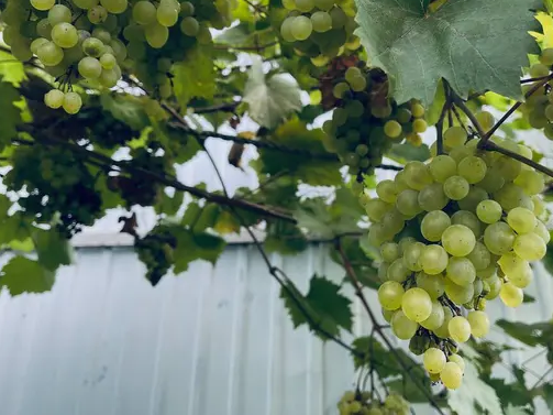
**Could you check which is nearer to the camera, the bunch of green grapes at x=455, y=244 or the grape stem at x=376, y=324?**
The bunch of green grapes.

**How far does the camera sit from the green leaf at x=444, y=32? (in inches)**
21.5 in.

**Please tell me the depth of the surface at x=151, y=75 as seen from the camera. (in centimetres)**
73.2 cm.

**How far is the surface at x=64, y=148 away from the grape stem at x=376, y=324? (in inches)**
14.2 in.

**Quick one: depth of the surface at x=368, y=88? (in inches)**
30.5 in.

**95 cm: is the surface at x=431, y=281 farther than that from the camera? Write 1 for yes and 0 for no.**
0

